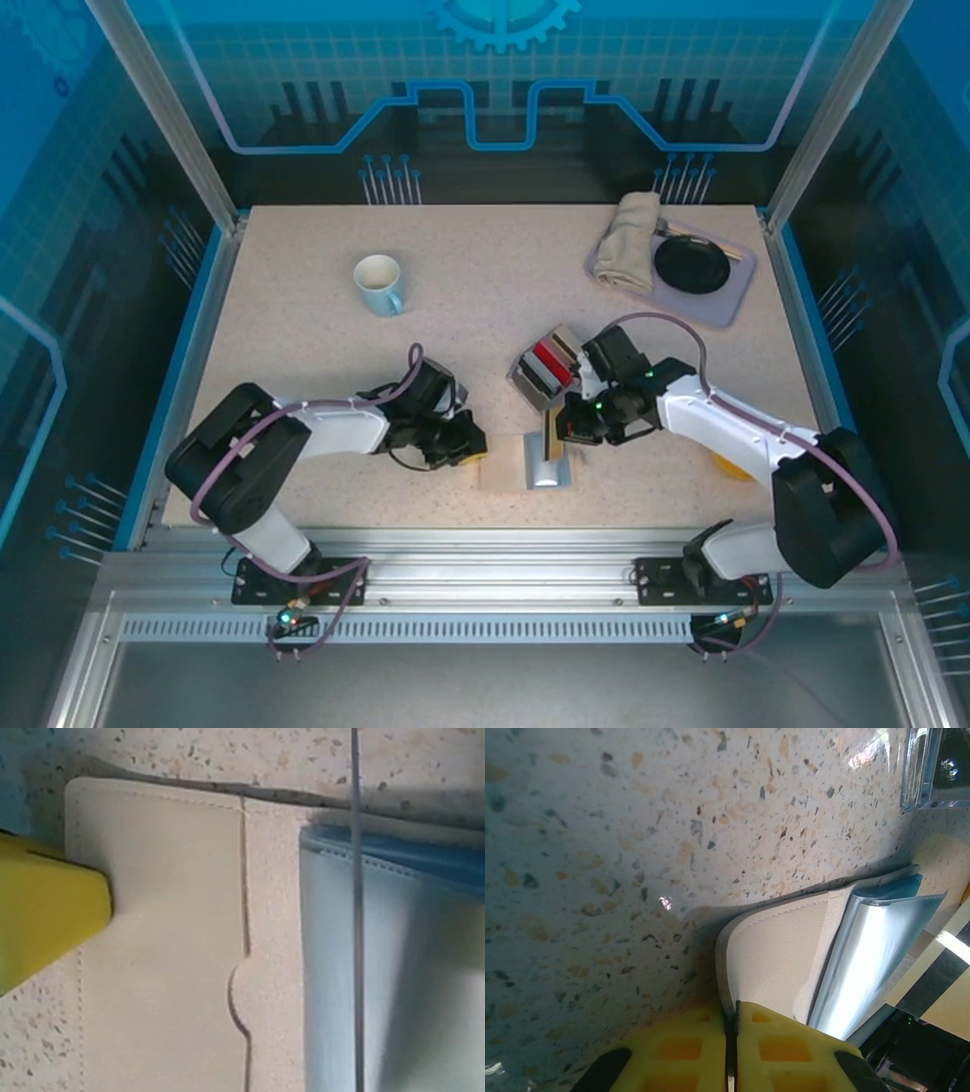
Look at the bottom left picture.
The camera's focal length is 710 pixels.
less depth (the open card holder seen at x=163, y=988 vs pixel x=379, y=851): pixel x=379, y=851
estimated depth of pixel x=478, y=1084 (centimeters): 13.4
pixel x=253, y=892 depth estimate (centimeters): 17.9
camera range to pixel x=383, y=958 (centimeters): 13.8
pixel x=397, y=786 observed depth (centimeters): 14.5
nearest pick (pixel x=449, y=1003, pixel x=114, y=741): pixel x=449, y=1003
